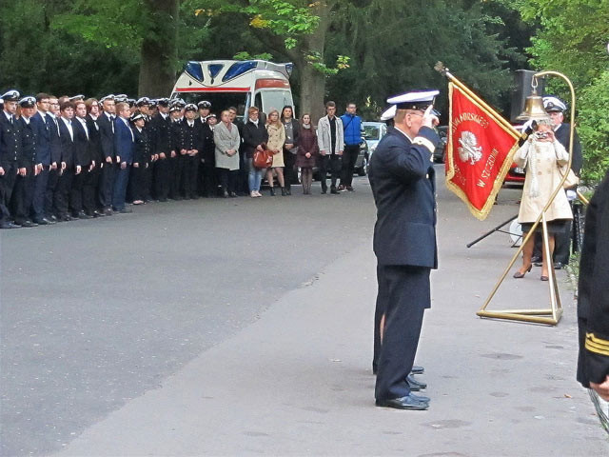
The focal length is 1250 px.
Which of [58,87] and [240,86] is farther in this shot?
[58,87]

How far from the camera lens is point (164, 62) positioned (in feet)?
97.9

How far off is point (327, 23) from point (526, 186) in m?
28.4

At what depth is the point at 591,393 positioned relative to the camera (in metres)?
7.22

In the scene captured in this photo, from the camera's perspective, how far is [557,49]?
25953 millimetres

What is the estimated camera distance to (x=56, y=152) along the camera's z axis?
1950cm

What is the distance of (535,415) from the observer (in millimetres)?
7602

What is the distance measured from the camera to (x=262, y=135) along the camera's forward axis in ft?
87.7

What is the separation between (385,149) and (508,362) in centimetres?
235

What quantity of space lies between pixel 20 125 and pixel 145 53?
11917 millimetres

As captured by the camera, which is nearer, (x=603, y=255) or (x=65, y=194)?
(x=603, y=255)

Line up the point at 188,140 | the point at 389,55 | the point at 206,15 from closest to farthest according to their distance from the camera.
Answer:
the point at 188,140, the point at 206,15, the point at 389,55

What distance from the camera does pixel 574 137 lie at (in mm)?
12164

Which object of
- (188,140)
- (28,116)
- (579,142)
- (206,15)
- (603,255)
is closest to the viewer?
(603,255)

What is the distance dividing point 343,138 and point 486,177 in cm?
1709

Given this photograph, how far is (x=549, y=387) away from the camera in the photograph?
333 inches

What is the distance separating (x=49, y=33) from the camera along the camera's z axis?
4078 cm

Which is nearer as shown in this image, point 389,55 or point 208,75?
point 208,75

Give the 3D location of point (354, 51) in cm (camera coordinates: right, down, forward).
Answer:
(212, -749, 5309)

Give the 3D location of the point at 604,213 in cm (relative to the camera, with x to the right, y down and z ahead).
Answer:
(96, -5, 399)

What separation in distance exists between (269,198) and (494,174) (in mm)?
15072

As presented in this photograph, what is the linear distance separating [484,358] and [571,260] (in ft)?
21.1

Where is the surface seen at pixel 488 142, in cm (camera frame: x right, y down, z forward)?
(171, -80, 1160)
